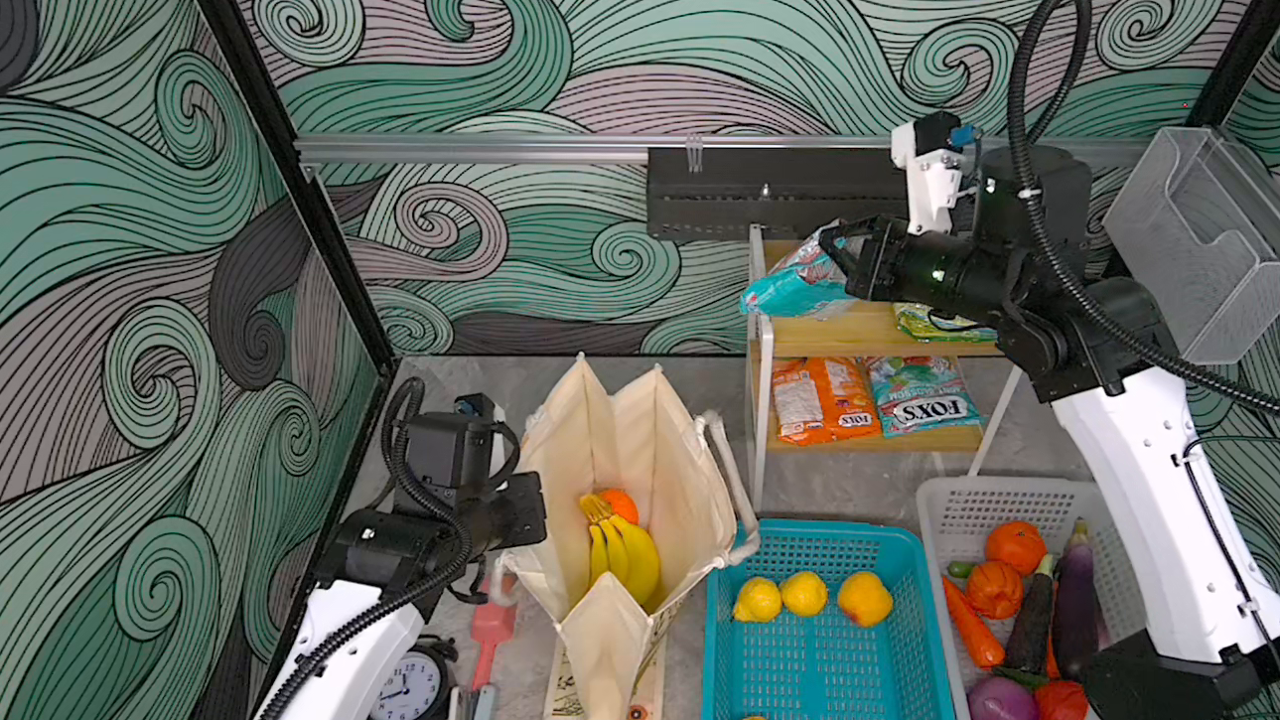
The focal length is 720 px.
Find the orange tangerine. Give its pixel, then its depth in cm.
(619, 502), 98.2 cm
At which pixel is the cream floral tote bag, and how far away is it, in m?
(643, 493), 1.043 m
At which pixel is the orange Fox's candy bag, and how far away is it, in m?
(815, 400), 0.933 m
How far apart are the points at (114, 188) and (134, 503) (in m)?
0.31
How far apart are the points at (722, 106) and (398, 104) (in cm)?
41.9
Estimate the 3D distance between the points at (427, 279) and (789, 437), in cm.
65.2
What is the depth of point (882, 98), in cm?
93.6
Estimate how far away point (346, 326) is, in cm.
116.3
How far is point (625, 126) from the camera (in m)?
0.96
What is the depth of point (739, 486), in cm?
86.8
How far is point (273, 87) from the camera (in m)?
0.92
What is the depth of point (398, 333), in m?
1.24
